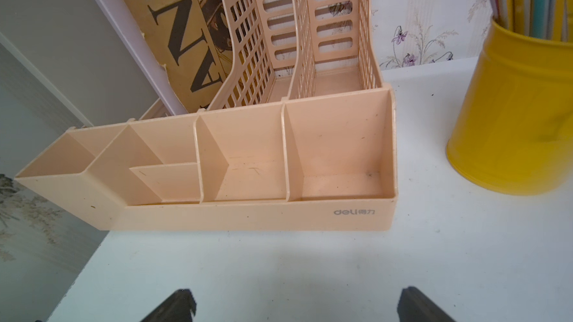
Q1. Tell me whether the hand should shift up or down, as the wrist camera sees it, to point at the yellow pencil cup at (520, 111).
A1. up

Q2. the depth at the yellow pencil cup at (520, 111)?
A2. 14.8 centimetres

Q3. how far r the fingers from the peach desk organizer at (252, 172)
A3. 14.6 centimetres

